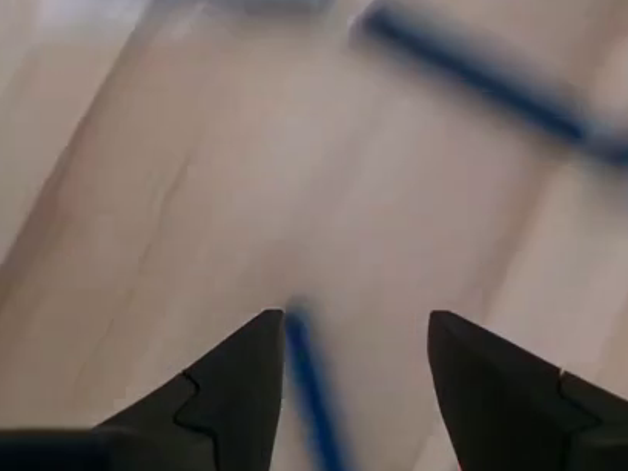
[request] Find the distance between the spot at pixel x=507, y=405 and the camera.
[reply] 2.8 in
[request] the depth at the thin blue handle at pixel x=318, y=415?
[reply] 6.0 in
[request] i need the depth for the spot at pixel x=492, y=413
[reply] 3.0 in
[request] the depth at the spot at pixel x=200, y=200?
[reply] 5.7 in
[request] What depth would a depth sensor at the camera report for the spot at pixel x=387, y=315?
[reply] 6.2 in
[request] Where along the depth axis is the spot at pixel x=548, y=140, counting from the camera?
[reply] 6.6 in
